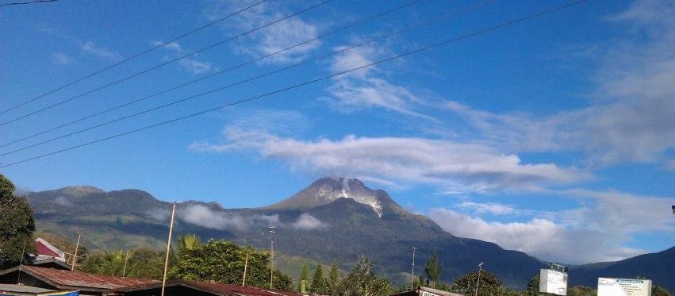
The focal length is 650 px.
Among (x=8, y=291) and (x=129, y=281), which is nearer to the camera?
(x=8, y=291)

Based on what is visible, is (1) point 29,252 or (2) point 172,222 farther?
(1) point 29,252

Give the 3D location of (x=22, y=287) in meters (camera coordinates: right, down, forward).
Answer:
(-20.23, 8.97, 41.78)

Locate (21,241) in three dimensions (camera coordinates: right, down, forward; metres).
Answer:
(-34.43, 10.18, 70.75)

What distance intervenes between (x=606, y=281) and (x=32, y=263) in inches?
2145

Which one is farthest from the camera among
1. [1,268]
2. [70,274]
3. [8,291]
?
[1,268]

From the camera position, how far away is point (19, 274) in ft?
157

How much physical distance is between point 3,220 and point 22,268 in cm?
2688

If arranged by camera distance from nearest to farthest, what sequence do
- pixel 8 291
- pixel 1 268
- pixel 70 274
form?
pixel 8 291 < pixel 70 274 < pixel 1 268

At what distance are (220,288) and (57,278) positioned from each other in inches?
555

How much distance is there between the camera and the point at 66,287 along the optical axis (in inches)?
1784

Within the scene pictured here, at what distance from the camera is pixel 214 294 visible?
39281 millimetres

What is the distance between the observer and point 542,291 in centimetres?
6812

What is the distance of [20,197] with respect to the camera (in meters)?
73.5

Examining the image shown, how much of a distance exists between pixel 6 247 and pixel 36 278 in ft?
88.3

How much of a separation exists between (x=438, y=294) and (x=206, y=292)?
14291mm

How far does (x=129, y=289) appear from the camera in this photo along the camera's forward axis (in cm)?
4134

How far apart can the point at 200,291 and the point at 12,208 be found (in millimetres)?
41358

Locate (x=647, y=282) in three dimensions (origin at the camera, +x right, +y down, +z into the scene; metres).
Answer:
(28.32, 12.24, 59.38)

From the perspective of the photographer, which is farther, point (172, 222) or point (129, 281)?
point (129, 281)

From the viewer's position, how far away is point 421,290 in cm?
3997

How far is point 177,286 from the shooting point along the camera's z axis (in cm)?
4053

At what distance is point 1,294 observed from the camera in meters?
36.3
